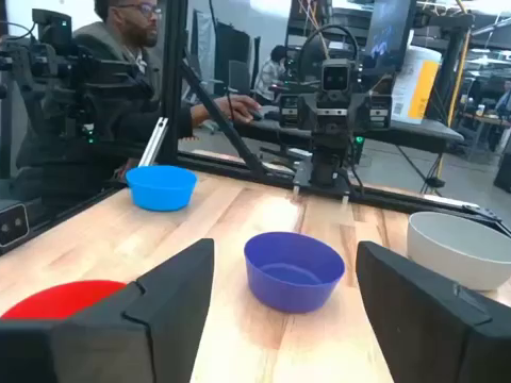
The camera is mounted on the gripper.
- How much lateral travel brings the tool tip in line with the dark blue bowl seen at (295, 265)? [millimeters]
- Right 36 mm
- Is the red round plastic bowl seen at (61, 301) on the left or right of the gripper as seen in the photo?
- Left
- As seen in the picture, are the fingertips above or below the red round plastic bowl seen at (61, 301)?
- Above
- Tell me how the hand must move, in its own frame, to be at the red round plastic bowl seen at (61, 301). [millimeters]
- Left 181 mm, down 134 mm and forward 148 mm
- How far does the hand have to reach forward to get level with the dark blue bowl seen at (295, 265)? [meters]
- Approximately 0.300 m
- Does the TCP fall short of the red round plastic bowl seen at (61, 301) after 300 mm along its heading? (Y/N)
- N
